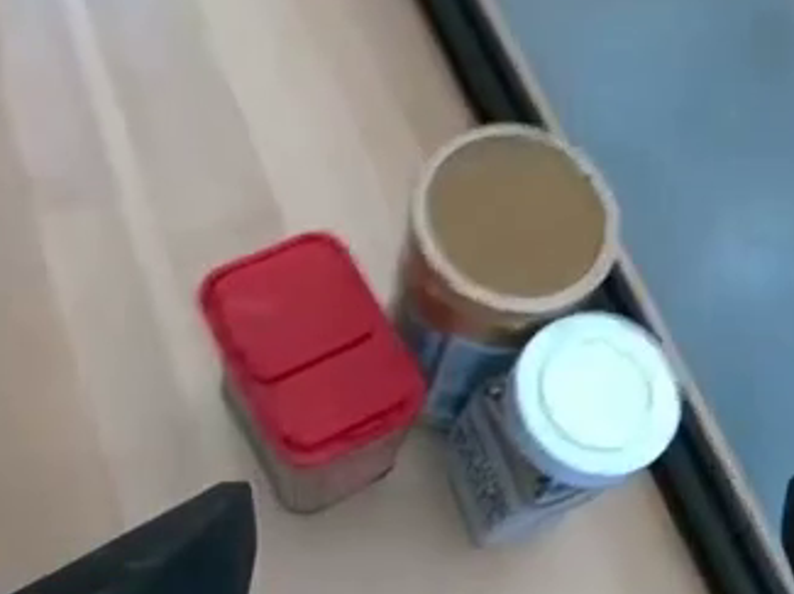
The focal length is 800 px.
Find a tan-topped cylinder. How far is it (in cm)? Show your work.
Location: (511, 253)
Opposite edges: (398, 329), (584, 160)
Size in the image = √((584 - 398)² + (329 - 160)²) = 251 px
Real size ≈ 7.3 cm
Distance from the camera = focal length × real size / size in the image = 800 × 7.3 / 251 = 23.3 cm
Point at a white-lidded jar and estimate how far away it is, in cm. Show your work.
Location: (565, 426)
Opposite edges: (518, 362), (595, 490)
Size in the image = √((595 - 518)² + (490 - 362)²) = 149 px
Real size ≈ 3.8 cm
Distance from the camera = focal length × real size / size in the image = 800 × 3.8 / 149 = 20.4 cm
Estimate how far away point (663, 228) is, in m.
1.466
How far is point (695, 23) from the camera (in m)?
1.664
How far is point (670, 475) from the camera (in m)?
0.311
